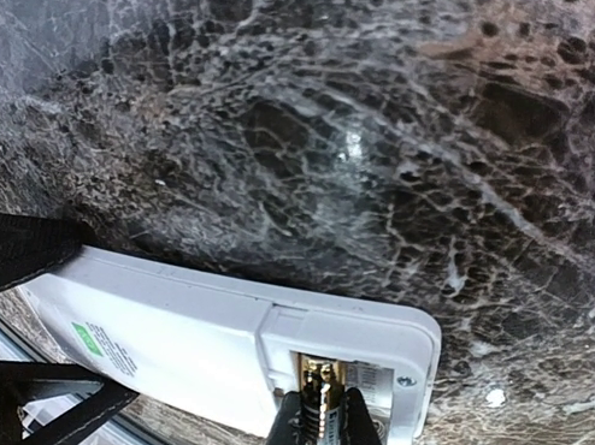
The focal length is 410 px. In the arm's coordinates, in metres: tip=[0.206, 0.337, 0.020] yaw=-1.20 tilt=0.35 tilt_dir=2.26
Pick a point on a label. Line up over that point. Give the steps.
Label: pixel (92, 333)
Spot straight below the gripper: (321, 405)
Gap right in the picture ≈ -0.069 m
Gap up in the picture ≈ 0.003 m
Picture right, in the arm's axes = (cos(yaw), sin(yaw)) = (cos(-1.20), sin(-1.20)) = (0.362, -0.932)
Picture up, in the arm's axes = (-sin(yaw), cos(yaw)) = (0.932, 0.362)
Move = gap right × picture right + gap up × picture up = -0.069 × (0.362, -0.932) + 0.003 × (0.932, 0.362) = (-0.022, 0.065) m
New position = tip + move = (0.206, 0.337) + (-0.022, 0.065) = (0.184, 0.402) m
Distance to move = √((-0.022)² + 0.065²) = 0.069 m
Lined up to begin with (within 0.02 m)? 0.069 ≥ 0.02, so no
